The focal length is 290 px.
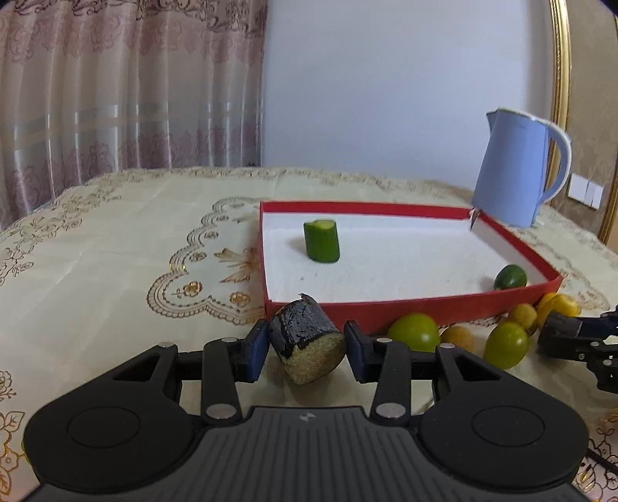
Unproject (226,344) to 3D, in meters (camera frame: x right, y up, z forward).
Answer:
(-0.029, -0.031, 0.097)

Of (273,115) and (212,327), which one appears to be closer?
(212,327)

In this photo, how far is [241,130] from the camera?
1239 millimetres

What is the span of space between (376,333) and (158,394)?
162 millimetres

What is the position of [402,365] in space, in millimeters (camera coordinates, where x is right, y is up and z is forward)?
(29, -33, 81)

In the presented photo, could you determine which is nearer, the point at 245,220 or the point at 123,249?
the point at 123,249

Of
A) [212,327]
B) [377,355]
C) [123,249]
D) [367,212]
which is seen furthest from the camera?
[367,212]

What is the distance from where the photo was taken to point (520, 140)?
1.348 feet

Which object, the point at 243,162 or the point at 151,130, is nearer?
the point at 151,130

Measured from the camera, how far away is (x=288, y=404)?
0.145 meters

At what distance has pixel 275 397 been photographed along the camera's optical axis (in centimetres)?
14.9

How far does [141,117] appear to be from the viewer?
0.768 meters

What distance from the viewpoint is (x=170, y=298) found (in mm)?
218

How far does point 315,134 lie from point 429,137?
50.2 centimetres

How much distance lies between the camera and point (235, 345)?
0.330ft

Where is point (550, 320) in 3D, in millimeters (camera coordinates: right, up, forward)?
(202, -53, 172)

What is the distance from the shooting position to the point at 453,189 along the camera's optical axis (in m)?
0.641

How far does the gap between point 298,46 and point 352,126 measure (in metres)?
0.463

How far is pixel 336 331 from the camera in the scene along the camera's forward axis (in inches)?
5.15

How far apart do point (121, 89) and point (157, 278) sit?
76.9 centimetres

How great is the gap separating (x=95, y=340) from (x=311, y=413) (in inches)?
7.42

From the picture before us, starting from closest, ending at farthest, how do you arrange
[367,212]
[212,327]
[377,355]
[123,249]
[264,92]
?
[377,355] → [212,327] → [123,249] → [367,212] → [264,92]

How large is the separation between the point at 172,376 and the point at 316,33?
1.372 m
